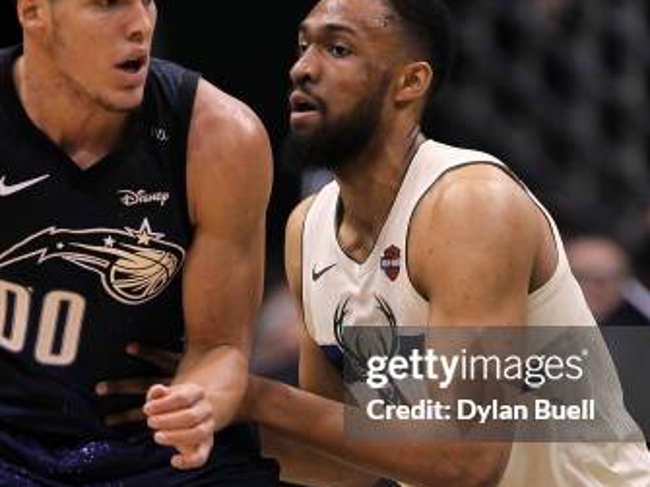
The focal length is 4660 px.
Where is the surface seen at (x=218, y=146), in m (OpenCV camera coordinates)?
(-0.26, -0.24, 11.33)

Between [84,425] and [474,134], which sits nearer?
[84,425]

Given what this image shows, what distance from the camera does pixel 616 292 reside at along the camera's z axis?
57.6ft

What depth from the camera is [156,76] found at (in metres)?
11.6

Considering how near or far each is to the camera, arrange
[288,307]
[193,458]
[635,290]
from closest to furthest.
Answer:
[193,458], [635,290], [288,307]

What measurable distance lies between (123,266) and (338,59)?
0.77m

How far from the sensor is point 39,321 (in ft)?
37.2

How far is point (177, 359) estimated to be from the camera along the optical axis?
11.5 m

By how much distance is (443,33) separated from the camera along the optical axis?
1179 centimetres

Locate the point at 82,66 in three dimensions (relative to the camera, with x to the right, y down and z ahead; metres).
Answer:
(-0.58, -0.43, 11.21)

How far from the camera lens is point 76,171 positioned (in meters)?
11.3

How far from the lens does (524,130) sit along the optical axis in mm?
23994

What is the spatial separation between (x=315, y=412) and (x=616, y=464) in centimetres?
75

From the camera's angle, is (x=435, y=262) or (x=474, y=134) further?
(x=474, y=134)

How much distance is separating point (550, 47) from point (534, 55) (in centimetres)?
56

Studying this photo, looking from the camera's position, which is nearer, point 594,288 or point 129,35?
point 129,35

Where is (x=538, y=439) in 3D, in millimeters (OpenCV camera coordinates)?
(513, 471, 11214)

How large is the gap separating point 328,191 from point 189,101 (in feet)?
2.52

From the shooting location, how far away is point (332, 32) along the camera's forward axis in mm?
11550

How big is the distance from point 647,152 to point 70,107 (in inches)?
503

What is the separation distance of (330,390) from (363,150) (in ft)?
2.68

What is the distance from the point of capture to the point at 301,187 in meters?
23.1

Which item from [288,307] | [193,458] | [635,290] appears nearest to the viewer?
[193,458]
